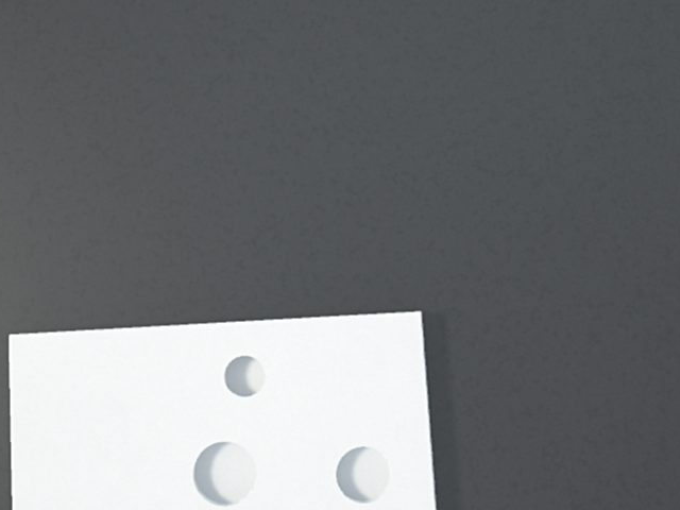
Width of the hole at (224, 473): 2 cm
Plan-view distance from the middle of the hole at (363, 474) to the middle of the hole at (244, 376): 5 cm
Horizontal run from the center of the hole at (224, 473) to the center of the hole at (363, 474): 4 cm
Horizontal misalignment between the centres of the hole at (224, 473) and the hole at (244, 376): 3 cm
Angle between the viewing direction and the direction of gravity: 7 deg
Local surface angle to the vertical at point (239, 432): 90 deg
